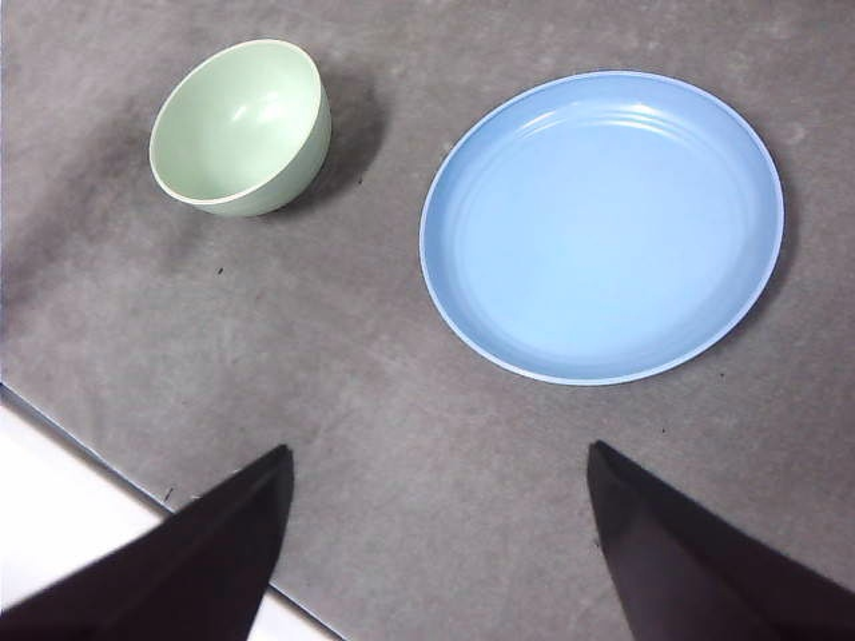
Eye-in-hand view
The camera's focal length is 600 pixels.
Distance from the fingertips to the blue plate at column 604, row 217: 28 centimetres.
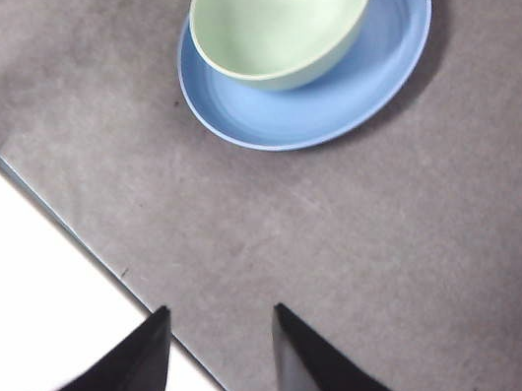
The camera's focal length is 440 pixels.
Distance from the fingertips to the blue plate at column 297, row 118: 26 centimetres.
